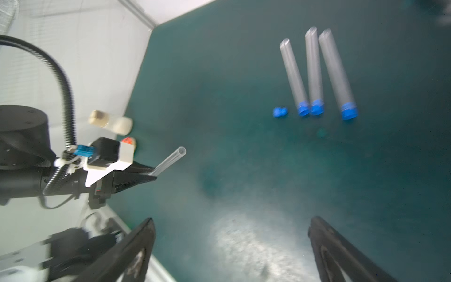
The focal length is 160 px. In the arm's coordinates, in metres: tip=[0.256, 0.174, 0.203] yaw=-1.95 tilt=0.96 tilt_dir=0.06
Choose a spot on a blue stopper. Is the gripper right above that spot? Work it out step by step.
Blue stopper: pixel (349, 110)
Spot straight below the gripper: (295, 212)
Error right in the image ≈ 0.097 m
Error up in the image ≈ 0.133 m
Image right, in the arm's axes = (cos(yaw), sin(yaw)) = (cos(-1.95), sin(-1.95)) = (-0.370, -0.929)
Image up, in the arm's axes = (-sin(yaw), cos(yaw)) = (0.929, -0.370)
Move = error right × image right + error up × image up = 0.097 × (-0.370, -0.929) + 0.133 × (0.929, -0.370) = (0.088, -0.139) m
New position = tip + move = (0.256, 0.174) + (0.088, -0.139) = (0.344, 0.035) m
Length of the move = √(0.088² + (-0.139)²) = 0.165 m
Lined up (within 0.02 m)? 0.165 ≥ 0.02, so no
